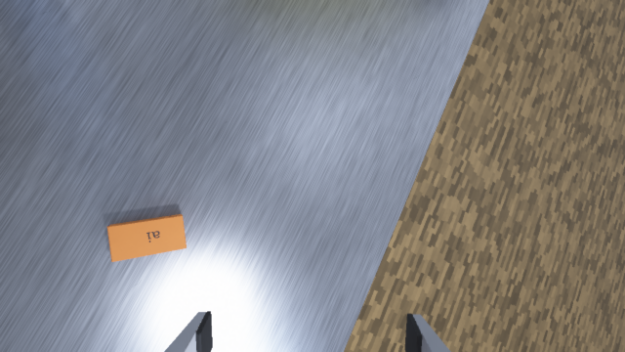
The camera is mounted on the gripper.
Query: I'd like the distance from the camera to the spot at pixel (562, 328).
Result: 175.2 centimetres.
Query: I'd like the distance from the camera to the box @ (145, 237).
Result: 38.7 centimetres.
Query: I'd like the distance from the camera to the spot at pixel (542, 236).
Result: 171.9 centimetres.
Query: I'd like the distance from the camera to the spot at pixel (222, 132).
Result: 44.5 centimetres.
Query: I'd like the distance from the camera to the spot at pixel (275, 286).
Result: 46.5 centimetres.
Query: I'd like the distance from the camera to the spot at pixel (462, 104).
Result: 154.8 centimetres.
